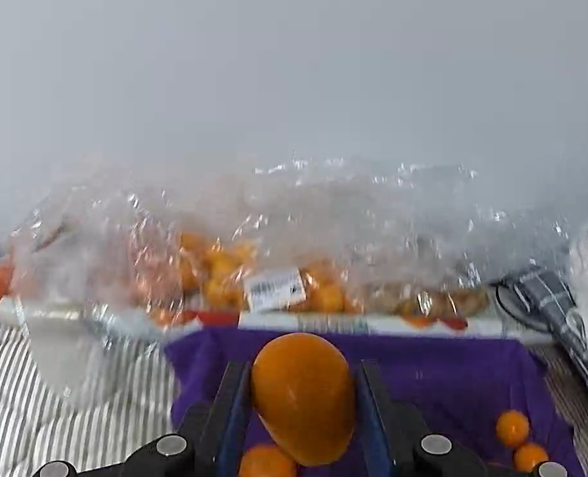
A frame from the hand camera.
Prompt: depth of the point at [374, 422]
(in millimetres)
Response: 81 millimetres

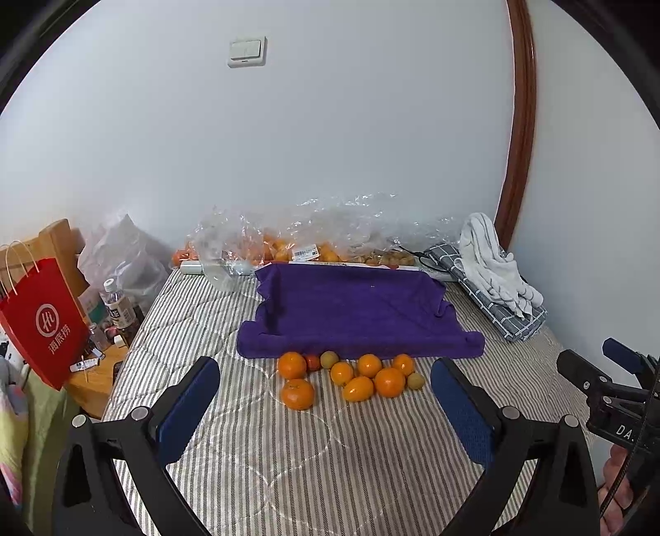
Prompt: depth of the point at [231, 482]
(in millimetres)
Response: 196 millimetres

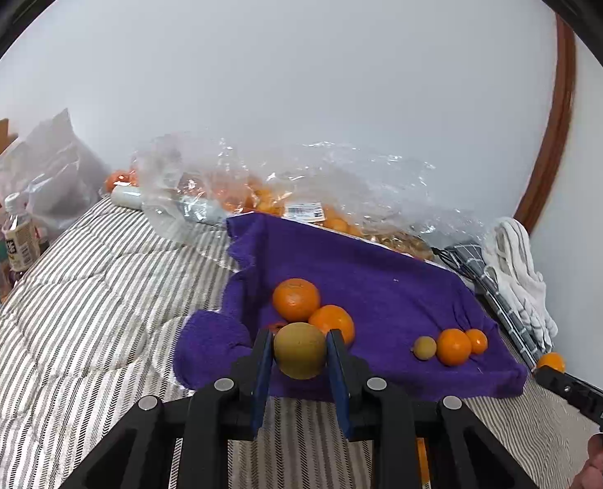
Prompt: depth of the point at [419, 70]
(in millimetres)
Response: 369 millimetres

